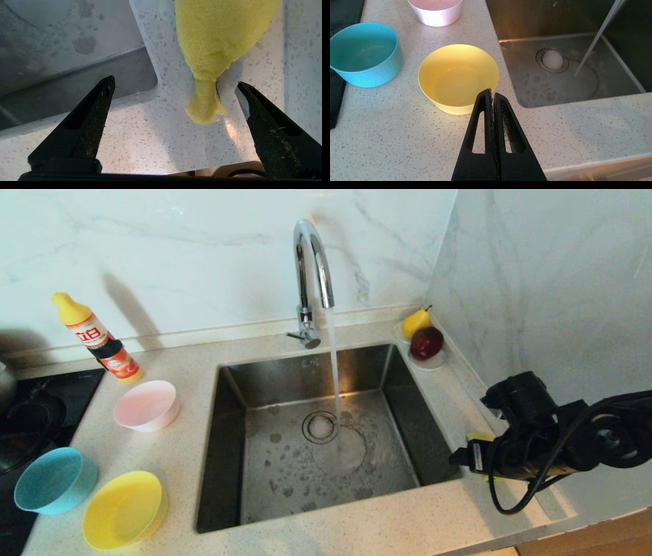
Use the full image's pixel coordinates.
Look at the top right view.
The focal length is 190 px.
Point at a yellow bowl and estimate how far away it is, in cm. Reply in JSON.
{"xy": [458, 76], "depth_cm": 33.4}
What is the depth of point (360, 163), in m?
0.26
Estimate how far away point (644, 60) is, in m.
0.57
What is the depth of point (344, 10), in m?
0.42
